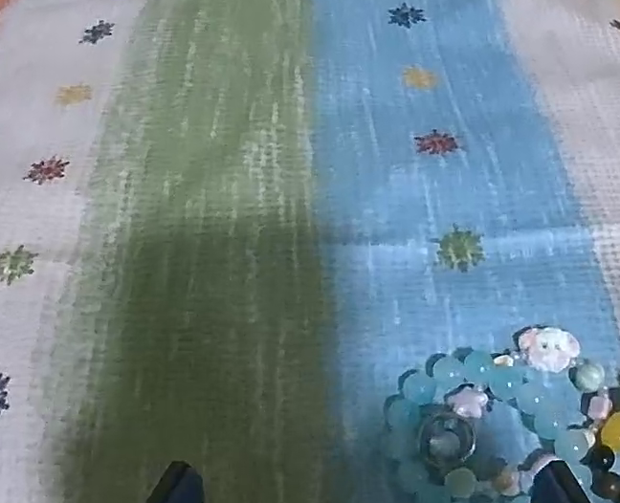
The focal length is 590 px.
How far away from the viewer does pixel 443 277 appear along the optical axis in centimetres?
22.4

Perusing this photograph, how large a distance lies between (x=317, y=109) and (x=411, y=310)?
0.385 feet

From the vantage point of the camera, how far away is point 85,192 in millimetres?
256

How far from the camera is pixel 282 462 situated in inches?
7.26

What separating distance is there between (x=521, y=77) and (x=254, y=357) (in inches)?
8.10

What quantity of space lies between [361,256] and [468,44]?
16.0 centimetres

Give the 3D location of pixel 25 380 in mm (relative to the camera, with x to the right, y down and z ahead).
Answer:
(-109, 45, 201)

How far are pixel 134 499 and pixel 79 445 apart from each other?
0.029 meters

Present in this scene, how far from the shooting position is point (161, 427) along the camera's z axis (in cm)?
19.2

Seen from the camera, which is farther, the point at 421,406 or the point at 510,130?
the point at 510,130

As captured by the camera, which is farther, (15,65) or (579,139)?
(15,65)

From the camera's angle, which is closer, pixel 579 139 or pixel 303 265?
pixel 303 265

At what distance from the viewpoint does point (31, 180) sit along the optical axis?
262 millimetres

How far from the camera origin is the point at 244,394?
20.0 centimetres

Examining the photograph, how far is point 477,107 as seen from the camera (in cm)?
27.9

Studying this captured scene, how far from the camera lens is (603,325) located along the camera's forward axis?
0.206m

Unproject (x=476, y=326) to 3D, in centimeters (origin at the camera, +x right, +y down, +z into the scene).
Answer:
(6.2, 2.7, 21.1)
